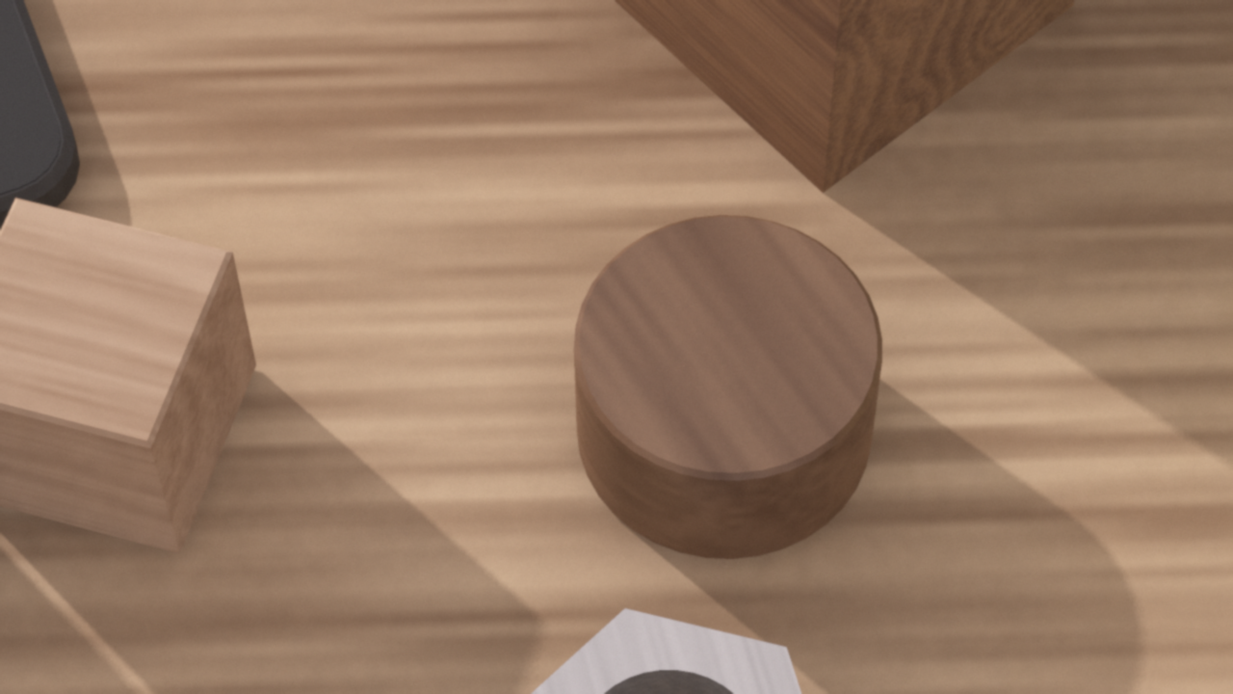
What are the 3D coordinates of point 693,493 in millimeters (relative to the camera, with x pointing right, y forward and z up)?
(10, 430, -20)

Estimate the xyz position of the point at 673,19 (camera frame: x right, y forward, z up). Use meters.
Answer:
(0.009, 0.484, 0.050)

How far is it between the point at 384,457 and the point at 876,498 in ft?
0.234

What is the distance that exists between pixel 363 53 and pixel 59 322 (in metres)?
0.084

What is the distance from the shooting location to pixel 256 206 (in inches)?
18.80

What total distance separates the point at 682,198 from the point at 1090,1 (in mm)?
75

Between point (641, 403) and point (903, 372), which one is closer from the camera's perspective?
point (641, 403)

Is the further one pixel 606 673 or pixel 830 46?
pixel 830 46

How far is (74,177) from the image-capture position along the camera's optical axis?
47.7 centimetres

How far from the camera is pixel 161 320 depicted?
1.409ft

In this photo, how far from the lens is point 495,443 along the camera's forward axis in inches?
17.96

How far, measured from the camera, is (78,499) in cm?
44.1

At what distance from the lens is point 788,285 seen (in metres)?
0.440

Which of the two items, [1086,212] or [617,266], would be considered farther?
[1086,212]

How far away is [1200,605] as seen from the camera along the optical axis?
44.2 centimetres

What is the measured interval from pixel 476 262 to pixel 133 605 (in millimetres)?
74

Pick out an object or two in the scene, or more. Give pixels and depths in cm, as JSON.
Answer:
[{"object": "cylinder", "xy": [726, 386], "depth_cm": 43.2}]

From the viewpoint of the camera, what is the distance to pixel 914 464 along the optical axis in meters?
0.454
